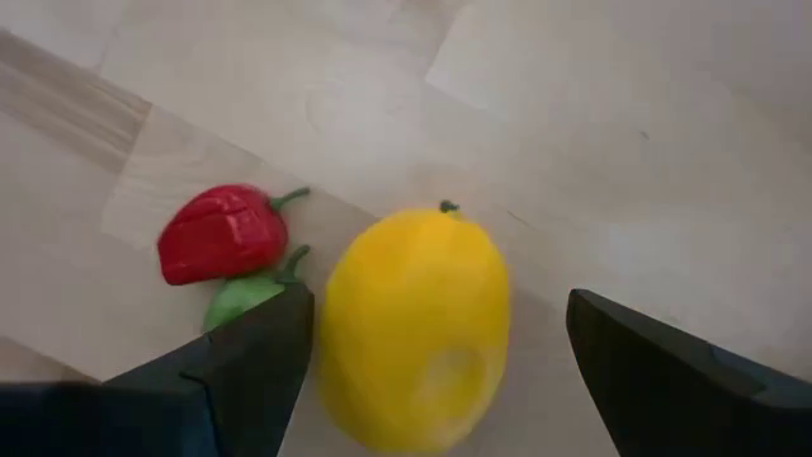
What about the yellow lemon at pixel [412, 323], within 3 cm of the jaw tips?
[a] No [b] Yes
[b] Yes
